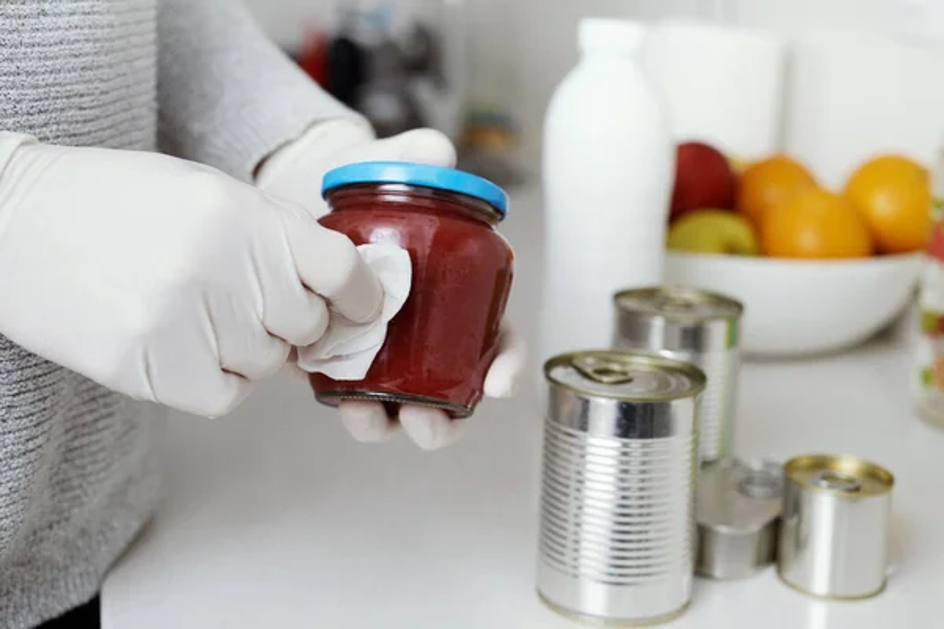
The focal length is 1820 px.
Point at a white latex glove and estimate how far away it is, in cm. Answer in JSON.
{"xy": [304, 189], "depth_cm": 97.9}
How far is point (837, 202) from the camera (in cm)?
123.3
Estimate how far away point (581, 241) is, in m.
1.108
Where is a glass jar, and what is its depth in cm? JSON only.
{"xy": [439, 279], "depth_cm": 82.0}
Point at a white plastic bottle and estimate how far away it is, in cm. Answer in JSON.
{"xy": [601, 186], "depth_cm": 109.6}
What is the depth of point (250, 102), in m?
0.993
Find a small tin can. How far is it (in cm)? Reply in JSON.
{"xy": [620, 486], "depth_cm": 85.3}
